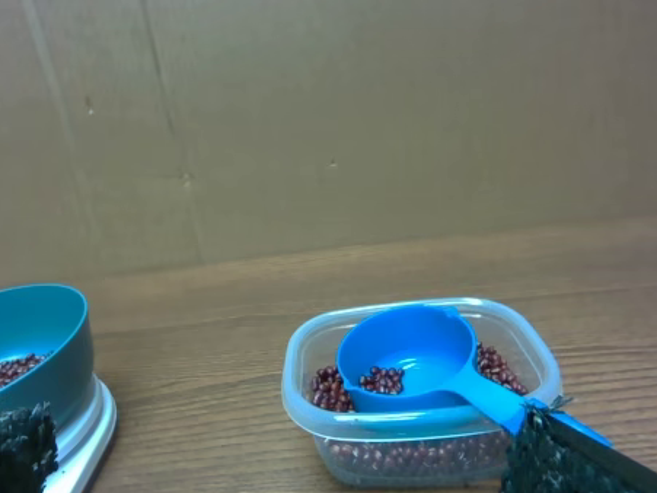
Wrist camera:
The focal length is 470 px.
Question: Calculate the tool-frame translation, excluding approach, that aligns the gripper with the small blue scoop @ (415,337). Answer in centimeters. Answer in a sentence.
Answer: Move the gripper 9.0 centimeters to the right and 11.9 centimeters down.

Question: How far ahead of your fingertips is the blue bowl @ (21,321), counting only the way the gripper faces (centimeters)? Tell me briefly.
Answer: 27.1 centimeters.

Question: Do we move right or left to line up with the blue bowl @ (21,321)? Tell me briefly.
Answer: Left for the blue bowl @ (21,321).

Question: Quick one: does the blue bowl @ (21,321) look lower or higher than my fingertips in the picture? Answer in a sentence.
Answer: In the picture, the blue bowl @ (21,321) appears higher than the fingertips.

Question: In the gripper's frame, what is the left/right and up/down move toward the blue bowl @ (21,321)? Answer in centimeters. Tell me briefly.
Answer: Move 23.0 centimeters to the left and 14.4 centimeters down.

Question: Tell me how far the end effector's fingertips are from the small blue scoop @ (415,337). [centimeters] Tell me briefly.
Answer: My estimate: 26.0 centimeters.

